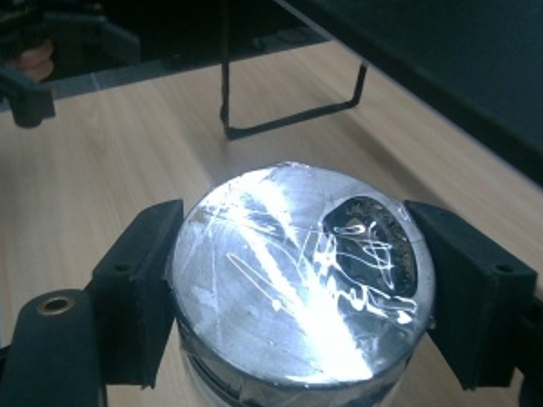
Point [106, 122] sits 60 cm from the camera.
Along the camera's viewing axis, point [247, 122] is 63 cm out.
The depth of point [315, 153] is 58 cm.
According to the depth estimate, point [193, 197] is 51 cm from the camera.
